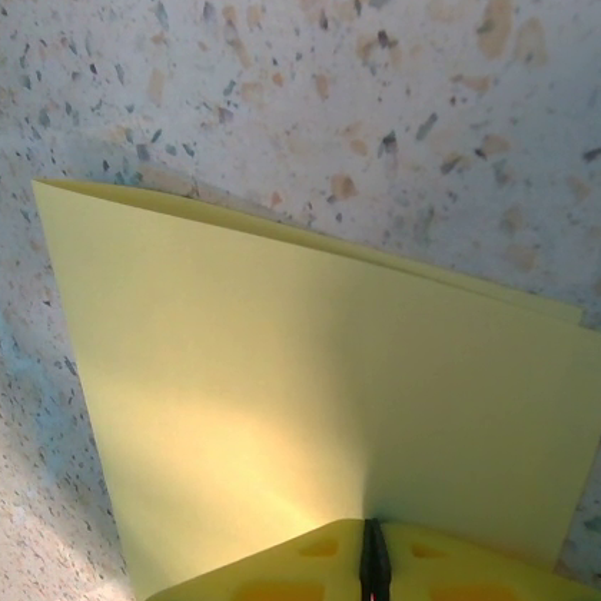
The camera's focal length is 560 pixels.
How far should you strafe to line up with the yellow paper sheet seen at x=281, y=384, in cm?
1.5 cm left

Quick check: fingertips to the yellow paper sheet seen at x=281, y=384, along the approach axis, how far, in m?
0.010 m

